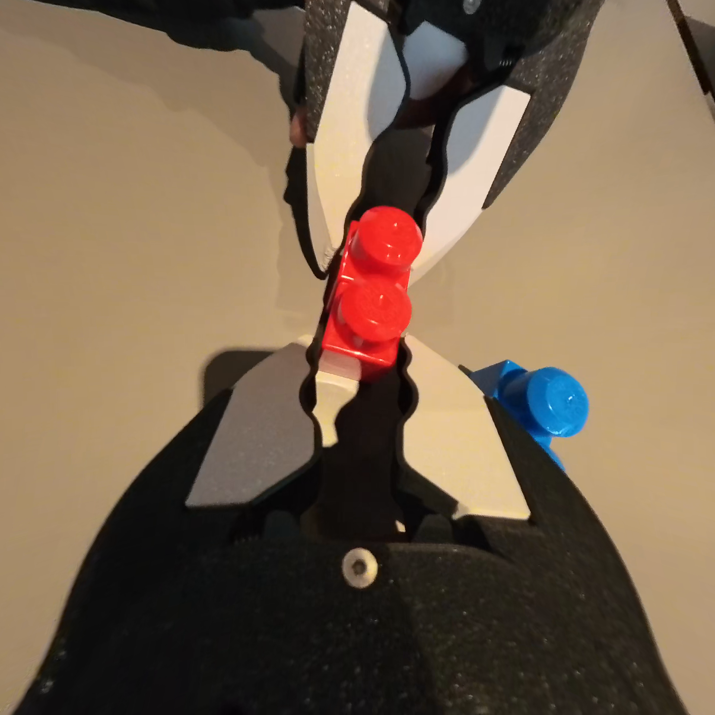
The spot at [137, 226] sits 155 mm from the camera.
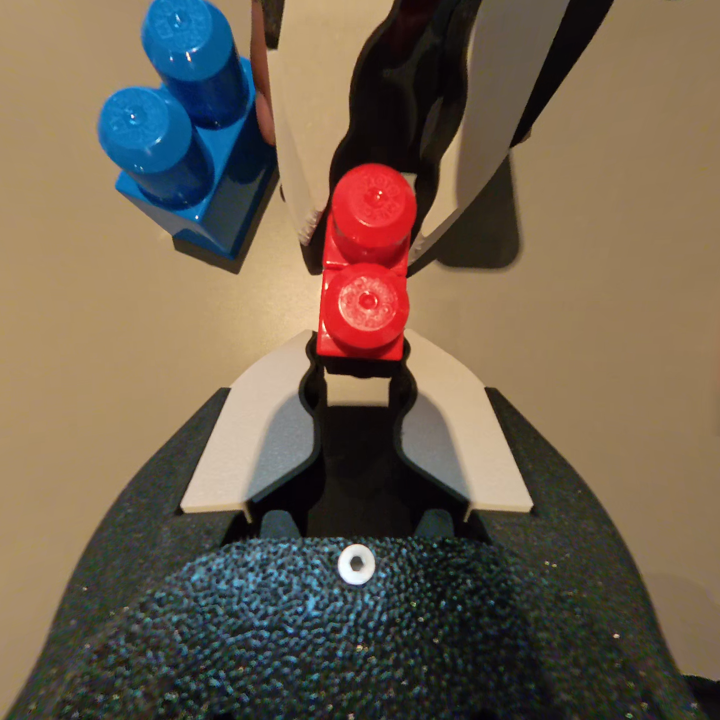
The spot at [705, 45] sits 168 mm from the camera.
